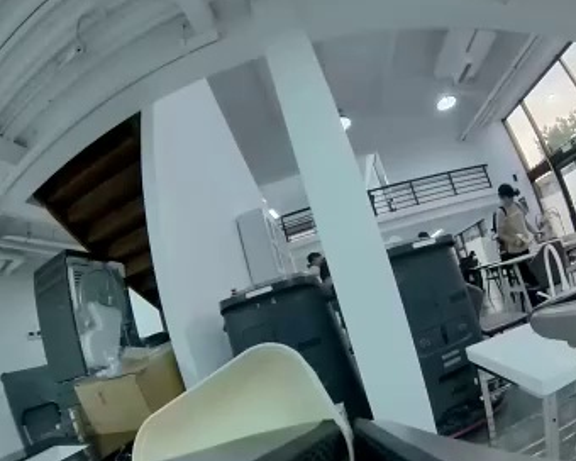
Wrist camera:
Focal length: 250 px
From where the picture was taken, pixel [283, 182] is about 683cm away.
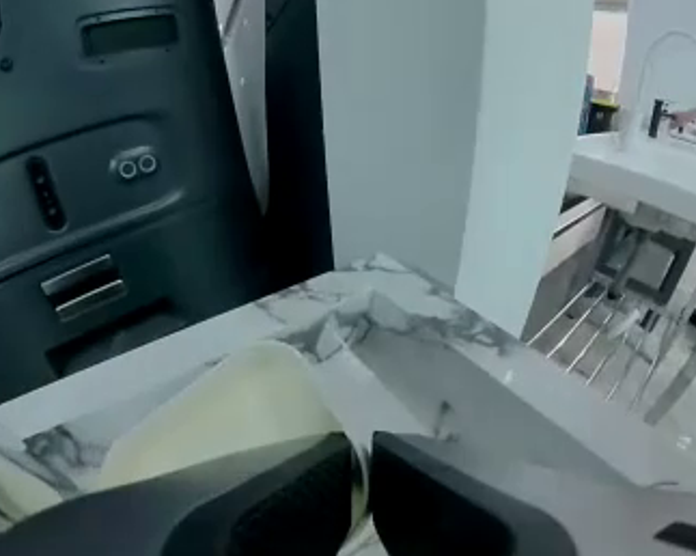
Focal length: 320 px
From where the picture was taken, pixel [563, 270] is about 112cm away.
